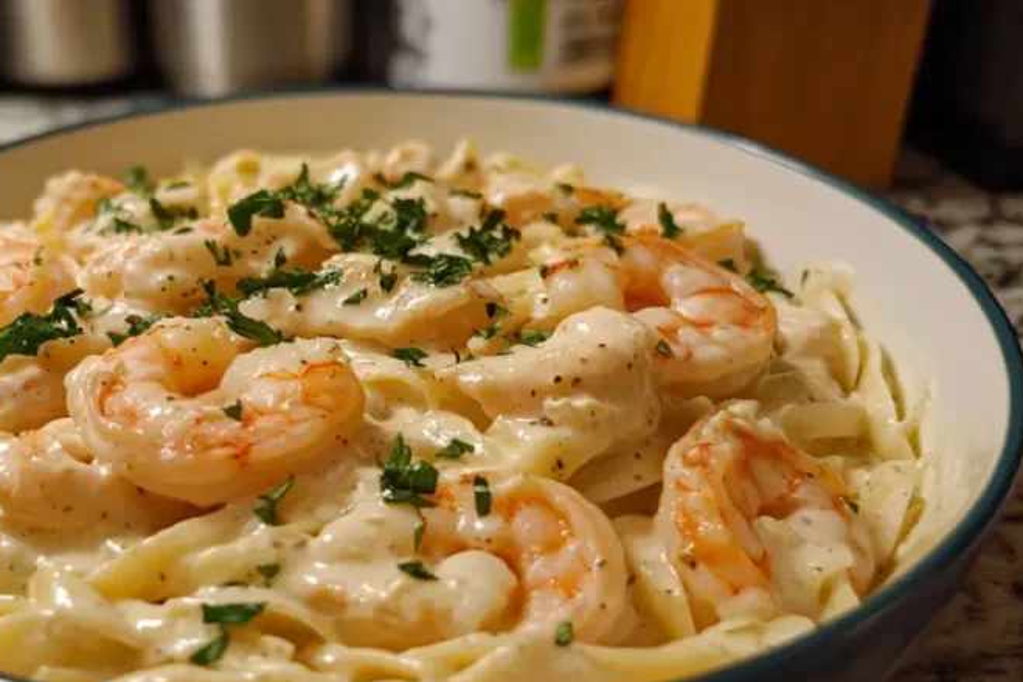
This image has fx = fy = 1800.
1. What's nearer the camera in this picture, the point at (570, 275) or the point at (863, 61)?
the point at (570, 275)
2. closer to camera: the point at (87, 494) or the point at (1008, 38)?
the point at (87, 494)
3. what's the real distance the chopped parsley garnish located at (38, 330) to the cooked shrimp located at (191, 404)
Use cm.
about 5.2 cm
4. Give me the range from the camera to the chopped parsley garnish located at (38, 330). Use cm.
about 34.9 cm
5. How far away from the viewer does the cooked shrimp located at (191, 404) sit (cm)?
about 31.2 cm
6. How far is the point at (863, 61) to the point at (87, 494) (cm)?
about 29.3 cm
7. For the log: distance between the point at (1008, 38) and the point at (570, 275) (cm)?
about 21.4 cm
